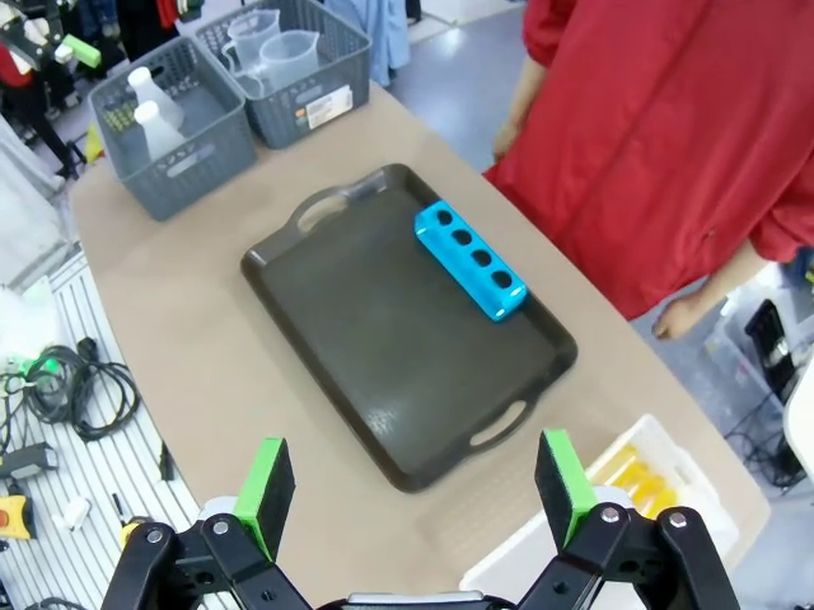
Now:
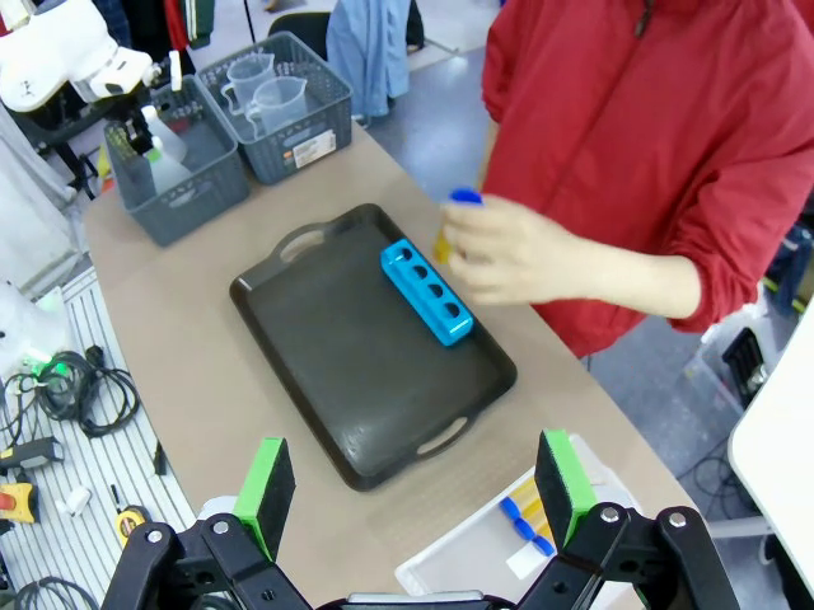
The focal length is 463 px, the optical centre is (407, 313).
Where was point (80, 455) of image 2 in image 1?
[76, 462]
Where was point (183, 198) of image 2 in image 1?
[183, 164]
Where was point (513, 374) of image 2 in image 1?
[573, 350]
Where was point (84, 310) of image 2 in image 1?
[74, 300]
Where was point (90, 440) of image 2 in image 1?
[87, 444]
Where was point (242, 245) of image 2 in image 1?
[251, 215]
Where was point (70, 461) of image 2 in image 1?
[66, 469]
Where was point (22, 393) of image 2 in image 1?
[9, 395]
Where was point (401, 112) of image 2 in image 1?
[403, 83]
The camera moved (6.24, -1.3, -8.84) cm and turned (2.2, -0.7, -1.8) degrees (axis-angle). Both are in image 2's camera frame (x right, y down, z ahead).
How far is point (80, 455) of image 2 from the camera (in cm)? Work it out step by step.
Match in image 1: (76, 462)
Lens distortion: too large to triangulate
Estimated depth ≈ 72.8 cm
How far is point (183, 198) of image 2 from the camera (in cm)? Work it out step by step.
Match in image 1: (183, 164)
Lens distortion: too large to triangulate
Estimated depth ≈ 70.0 cm
